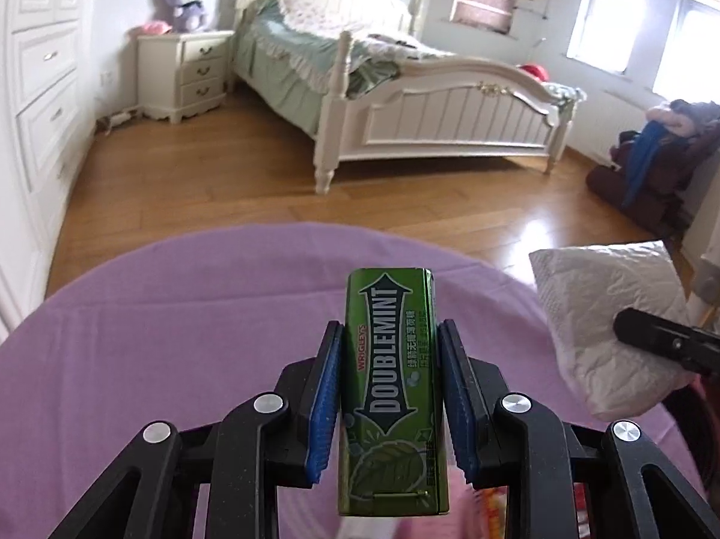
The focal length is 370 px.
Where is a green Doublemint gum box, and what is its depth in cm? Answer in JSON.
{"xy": [393, 386], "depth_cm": 10.4}
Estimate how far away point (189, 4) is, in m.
1.907
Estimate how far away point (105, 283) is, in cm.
23.4
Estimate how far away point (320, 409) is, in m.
0.082
